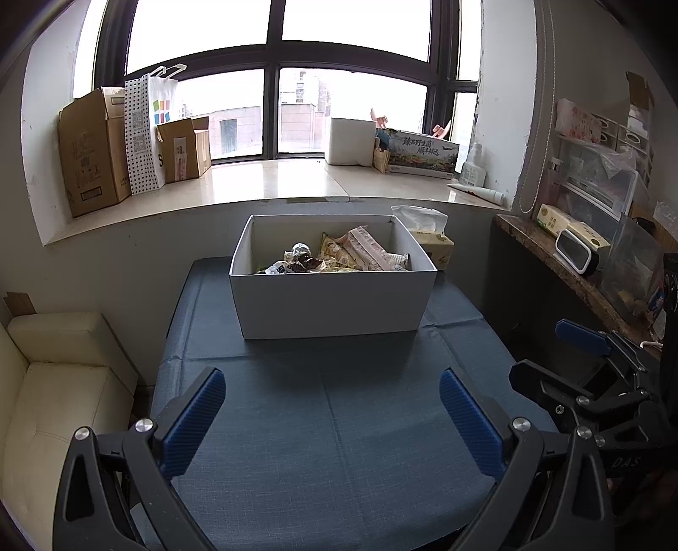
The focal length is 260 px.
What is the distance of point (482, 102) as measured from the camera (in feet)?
2.087

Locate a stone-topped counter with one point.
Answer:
[559,266]

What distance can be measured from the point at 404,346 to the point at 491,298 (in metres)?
0.725

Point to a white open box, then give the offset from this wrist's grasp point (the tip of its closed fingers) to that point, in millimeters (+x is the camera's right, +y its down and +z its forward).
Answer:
(335, 305), offset (1, -18, 227)

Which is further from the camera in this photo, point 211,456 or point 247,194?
point 247,194

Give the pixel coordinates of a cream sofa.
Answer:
[55,382]

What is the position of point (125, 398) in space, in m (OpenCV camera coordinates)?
(-0.714, 0.356, 0.620)

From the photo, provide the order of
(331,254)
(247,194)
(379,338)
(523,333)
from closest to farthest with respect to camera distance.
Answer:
(379,338) → (331,254) → (247,194) → (523,333)

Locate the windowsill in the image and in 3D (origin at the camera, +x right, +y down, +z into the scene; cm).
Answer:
(271, 182), at (-16.5, -29.2, 62.9)

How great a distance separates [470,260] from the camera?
74.9cm

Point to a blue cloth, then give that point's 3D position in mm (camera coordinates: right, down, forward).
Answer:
(331,424), at (-4, 157, 287)

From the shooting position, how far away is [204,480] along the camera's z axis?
210mm

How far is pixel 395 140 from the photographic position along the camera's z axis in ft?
2.476

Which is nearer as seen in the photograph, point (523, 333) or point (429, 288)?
point (429, 288)

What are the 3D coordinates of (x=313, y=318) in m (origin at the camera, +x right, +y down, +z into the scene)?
(-0.030, 0.035, 0.369)

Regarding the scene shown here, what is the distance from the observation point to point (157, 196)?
571 millimetres

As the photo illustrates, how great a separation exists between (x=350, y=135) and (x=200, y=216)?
0.588m

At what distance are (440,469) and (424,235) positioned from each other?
449 millimetres

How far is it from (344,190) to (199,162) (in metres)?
0.520

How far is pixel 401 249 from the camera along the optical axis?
0.477 m

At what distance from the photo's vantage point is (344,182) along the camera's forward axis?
0.660 m

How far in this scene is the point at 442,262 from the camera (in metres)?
0.553
